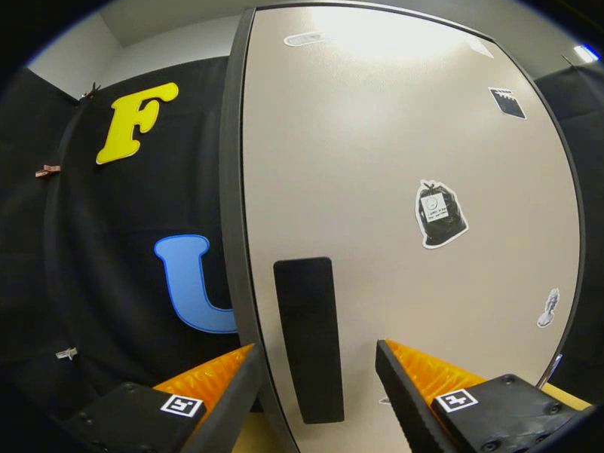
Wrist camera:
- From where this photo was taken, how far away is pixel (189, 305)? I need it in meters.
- about 0.547 m
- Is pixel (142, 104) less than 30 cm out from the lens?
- no
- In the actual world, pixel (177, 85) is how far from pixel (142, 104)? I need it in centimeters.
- about 12.8 cm
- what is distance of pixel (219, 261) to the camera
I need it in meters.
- about 0.569 m
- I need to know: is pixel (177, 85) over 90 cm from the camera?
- no
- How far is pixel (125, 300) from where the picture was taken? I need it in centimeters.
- about 52.3 cm
